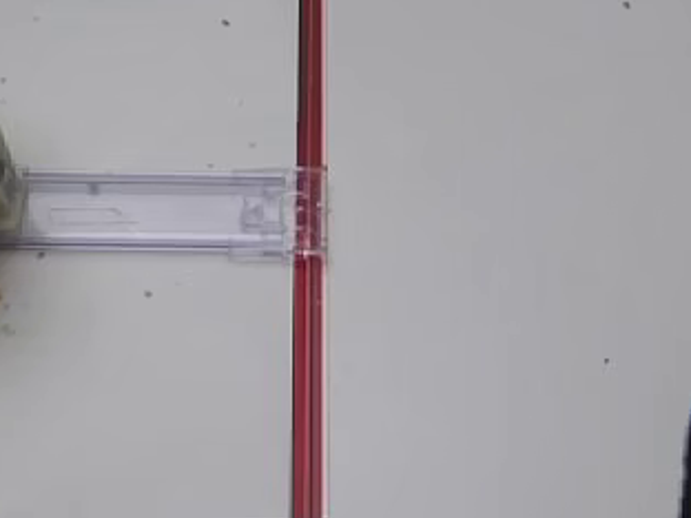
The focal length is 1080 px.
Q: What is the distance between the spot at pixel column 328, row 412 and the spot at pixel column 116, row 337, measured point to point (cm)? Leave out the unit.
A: 7.1
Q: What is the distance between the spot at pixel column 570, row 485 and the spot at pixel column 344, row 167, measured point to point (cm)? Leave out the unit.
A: 13.0
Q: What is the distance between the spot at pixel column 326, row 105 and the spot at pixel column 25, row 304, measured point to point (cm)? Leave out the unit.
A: 12.9
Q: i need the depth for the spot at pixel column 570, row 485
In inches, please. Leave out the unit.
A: 12.6
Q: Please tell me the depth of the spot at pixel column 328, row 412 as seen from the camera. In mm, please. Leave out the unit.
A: 327
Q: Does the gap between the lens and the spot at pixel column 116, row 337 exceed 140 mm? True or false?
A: true
